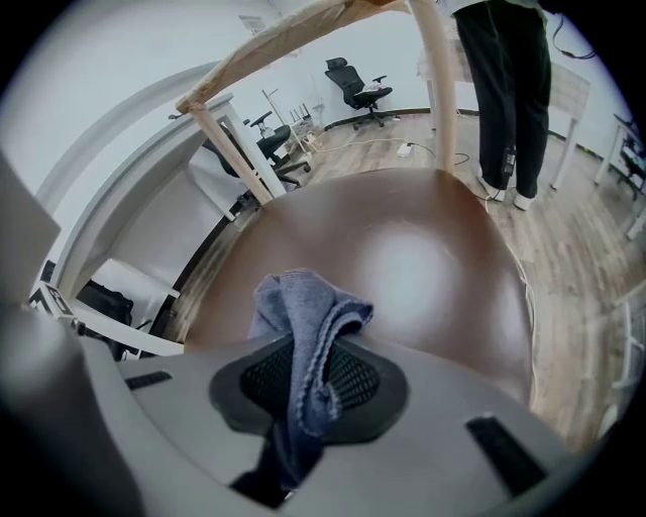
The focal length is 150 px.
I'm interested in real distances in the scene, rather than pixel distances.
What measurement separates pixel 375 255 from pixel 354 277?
0.093ft

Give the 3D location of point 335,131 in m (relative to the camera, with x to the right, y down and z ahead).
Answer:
(0.312, -1.958, 1.962)

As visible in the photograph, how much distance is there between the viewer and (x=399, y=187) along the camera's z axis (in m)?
0.17

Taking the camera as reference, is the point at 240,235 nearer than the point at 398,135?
Yes

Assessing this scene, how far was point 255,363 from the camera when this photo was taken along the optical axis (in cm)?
6.1

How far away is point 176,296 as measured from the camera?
1070mm

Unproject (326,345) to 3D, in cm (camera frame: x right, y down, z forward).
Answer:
(0.7, 5.4, 8.6)

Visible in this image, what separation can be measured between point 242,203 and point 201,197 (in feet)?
1.42

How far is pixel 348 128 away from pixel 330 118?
0.63m

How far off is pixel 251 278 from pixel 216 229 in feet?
4.87

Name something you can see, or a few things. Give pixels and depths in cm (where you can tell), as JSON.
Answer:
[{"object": "person", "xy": [505, 81]}, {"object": "black office chair", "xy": [358, 81]}, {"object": "cloth", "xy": [306, 309], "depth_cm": 9.2}]

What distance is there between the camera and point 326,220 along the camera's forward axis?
189mm

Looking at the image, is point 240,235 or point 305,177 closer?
point 240,235

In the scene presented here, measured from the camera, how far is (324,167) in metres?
1.28

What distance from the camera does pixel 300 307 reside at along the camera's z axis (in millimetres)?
93

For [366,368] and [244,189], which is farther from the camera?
[244,189]

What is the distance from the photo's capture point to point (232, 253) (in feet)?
0.81

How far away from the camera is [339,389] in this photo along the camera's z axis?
0.265 ft
